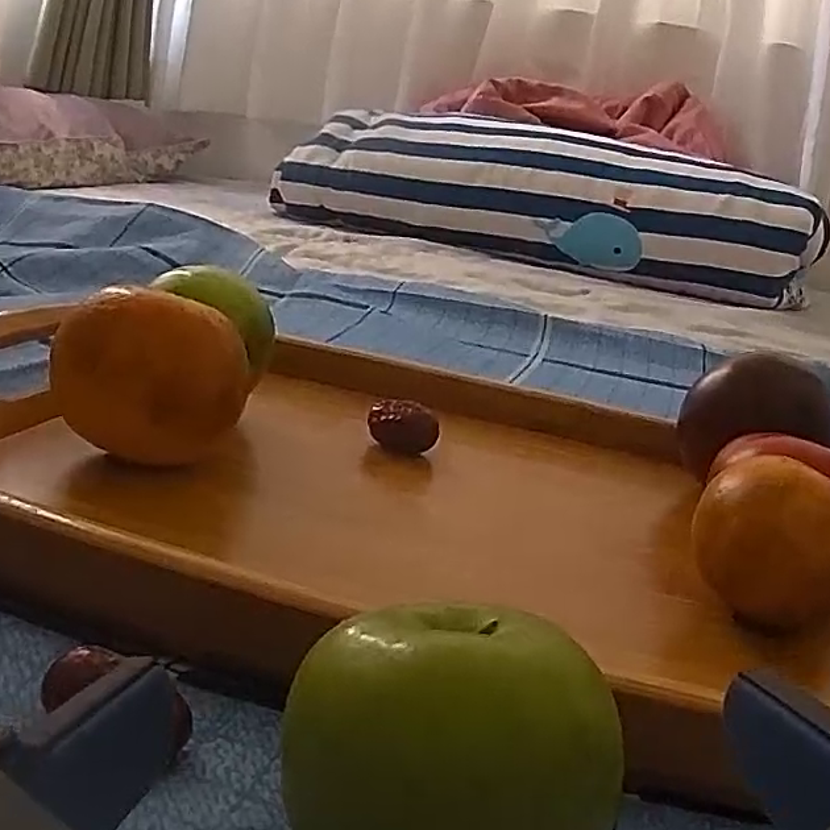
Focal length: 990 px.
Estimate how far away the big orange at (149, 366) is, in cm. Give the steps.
Real size ≈ 5.4 cm
Edge pixels: (136, 462), (160, 291)
Apparent size = √((160 − 136)² + (462 − 291)²) = 173 px
Distance = focal length × real size ÷ apparent size = 990 × 5.4 ÷ 173 = 30.9 cm
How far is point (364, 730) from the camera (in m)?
0.142
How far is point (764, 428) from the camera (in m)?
0.355
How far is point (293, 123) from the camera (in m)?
1.782
